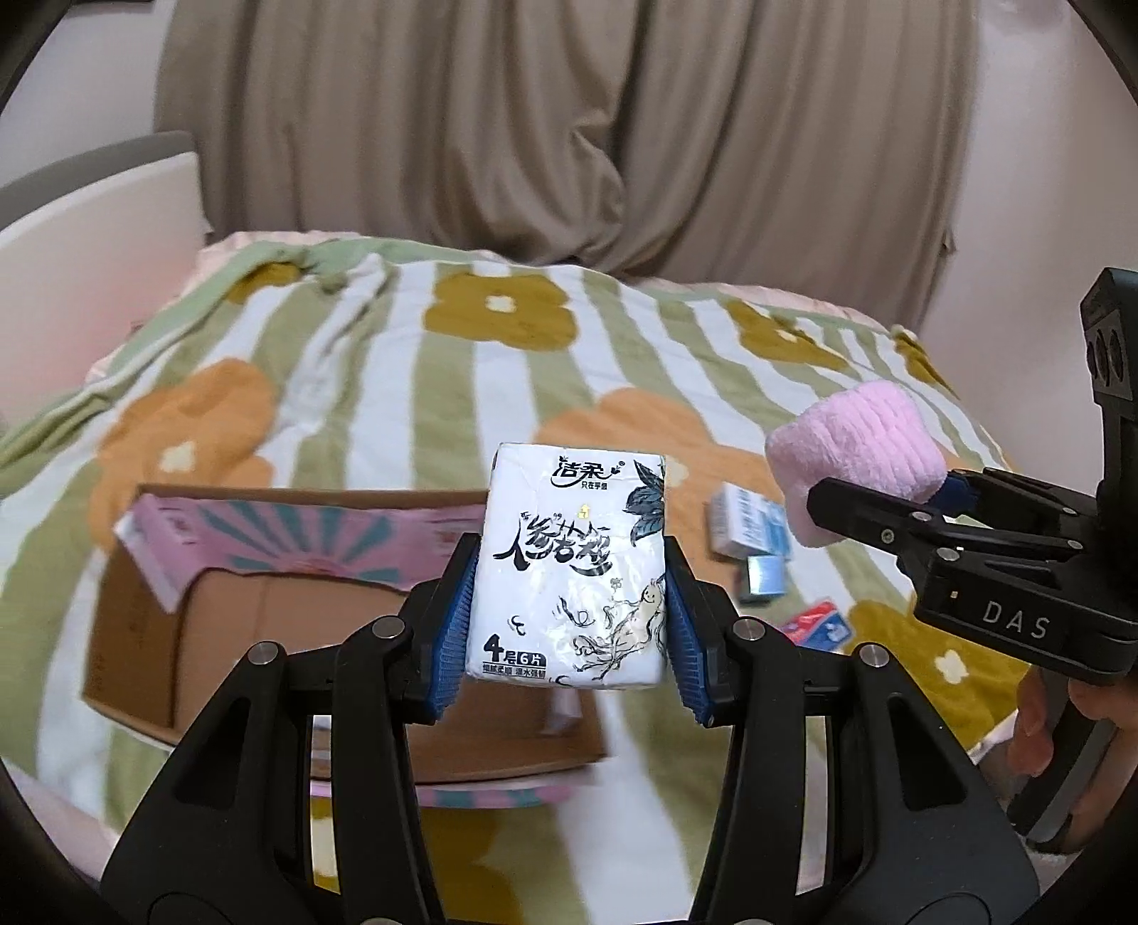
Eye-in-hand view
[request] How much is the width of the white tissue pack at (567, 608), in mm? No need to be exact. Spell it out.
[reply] forty-five millimetres
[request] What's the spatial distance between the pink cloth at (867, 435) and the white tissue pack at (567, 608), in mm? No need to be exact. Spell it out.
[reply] one hundred twenty-five millimetres
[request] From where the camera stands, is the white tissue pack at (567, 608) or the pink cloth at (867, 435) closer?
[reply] the white tissue pack
